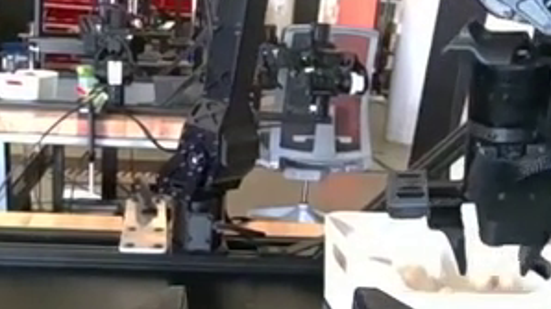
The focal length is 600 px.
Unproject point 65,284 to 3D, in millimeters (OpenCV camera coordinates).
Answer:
(-206, 127, 563)

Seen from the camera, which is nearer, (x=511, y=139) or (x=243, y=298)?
(x=511, y=139)

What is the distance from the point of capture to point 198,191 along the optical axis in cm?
62.5

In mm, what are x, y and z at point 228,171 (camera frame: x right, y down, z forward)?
(-50, 18, 615)

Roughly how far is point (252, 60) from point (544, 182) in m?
0.293

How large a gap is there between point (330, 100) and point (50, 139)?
2.707 ft

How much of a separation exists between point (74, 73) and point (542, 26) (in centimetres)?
166.8

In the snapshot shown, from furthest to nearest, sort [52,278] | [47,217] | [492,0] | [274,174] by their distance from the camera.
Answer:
1. [274,174]
2. [47,217]
3. [52,278]
4. [492,0]

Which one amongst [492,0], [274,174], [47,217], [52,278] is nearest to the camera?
[492,0]

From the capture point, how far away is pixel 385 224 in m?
0.597

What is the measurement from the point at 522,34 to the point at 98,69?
4.381 ft

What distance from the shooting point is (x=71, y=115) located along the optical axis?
1.672 m

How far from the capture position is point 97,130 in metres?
1.672

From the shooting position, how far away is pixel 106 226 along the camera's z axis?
716mm

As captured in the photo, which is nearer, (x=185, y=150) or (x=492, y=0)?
(x=492, y=0)

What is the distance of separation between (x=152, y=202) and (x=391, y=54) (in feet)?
12.581

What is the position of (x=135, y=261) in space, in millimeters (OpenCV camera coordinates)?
(-148, 113, 616)

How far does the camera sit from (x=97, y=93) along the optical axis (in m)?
1.690

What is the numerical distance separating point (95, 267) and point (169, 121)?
3.692 feet

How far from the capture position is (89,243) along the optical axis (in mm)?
652

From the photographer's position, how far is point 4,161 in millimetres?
1622

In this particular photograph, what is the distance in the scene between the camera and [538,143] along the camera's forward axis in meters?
0.460
